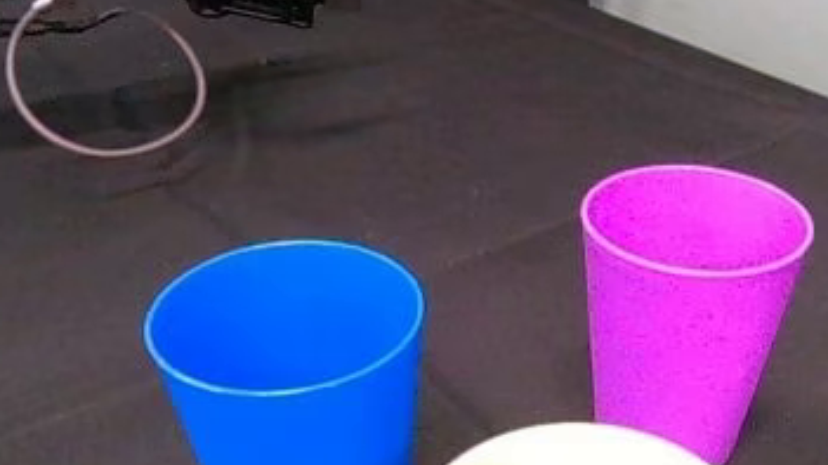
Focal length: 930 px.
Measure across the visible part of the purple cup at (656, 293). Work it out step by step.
True size ≈ 5.7 cm
Endpoints: (585, 267), (775, 336)
Size in the image = √((775 − 585)² + (336 − 267)²) = 202 px
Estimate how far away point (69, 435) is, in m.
0.300
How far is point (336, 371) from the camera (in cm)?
25.9
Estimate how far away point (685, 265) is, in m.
0.299
